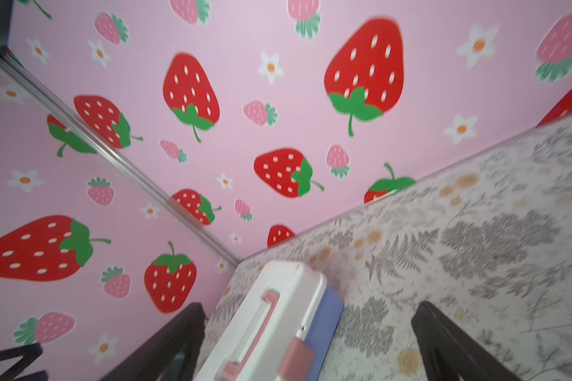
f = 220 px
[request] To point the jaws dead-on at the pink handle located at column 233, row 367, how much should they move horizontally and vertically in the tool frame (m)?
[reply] left 0.111, then down 0.281
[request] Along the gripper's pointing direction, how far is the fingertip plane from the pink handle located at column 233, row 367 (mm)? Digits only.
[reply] 121
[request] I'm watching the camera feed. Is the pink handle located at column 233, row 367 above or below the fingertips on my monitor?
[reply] below
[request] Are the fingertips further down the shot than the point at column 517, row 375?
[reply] no
